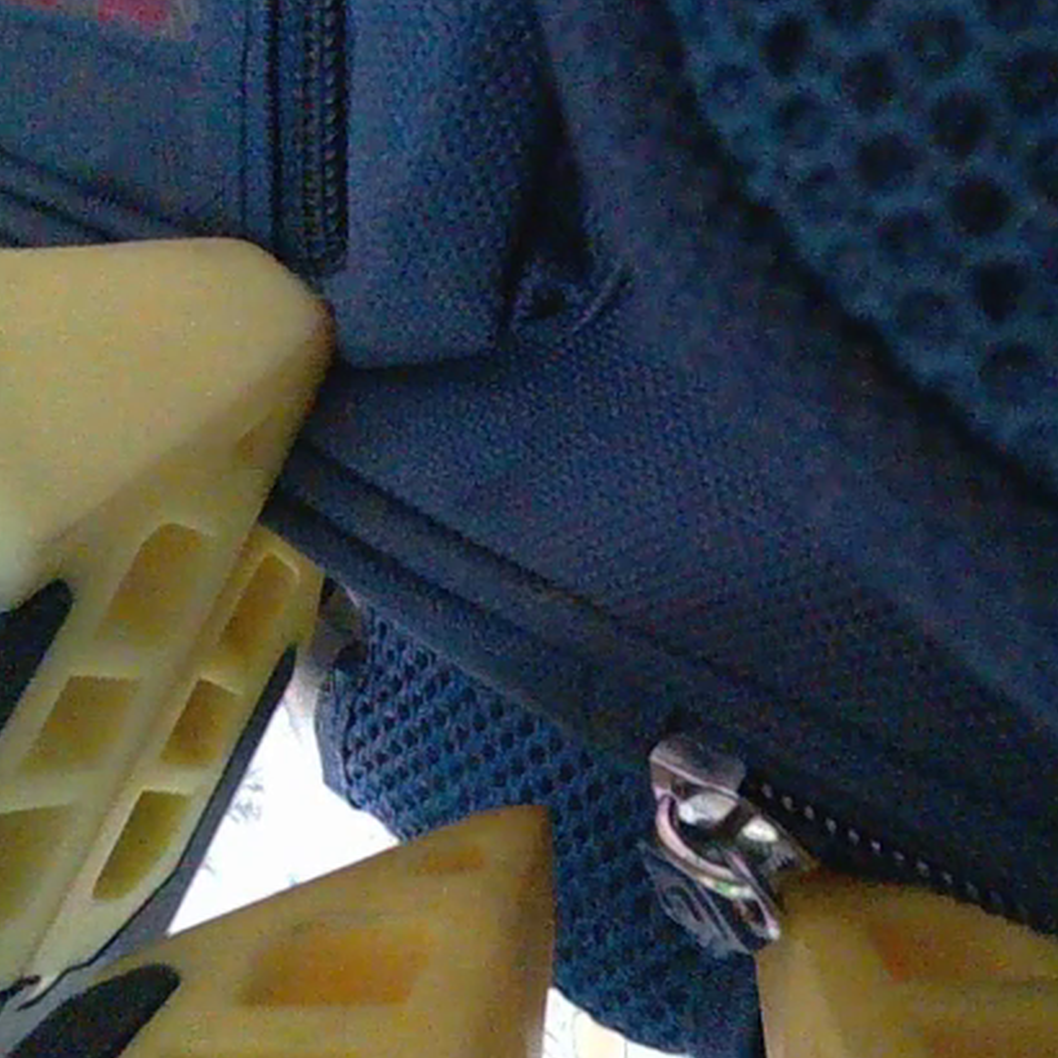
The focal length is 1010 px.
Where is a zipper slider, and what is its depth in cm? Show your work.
Pixel: (718, 860)
Endpoints: (650, 766), (777, 936)
Apparent size = sqrt((777 - 650)^2 + (936 - 766)^2) = 212 px
Physical size: about 1.6 cm
Depth = focal length * physical size / apparent size = 1010 * 1.6 / 212 = 7.6 cm
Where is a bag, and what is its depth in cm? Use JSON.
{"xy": [888, 282], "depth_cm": 5.7}
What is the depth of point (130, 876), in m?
0.10
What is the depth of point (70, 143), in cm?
12.2
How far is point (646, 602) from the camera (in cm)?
7.4
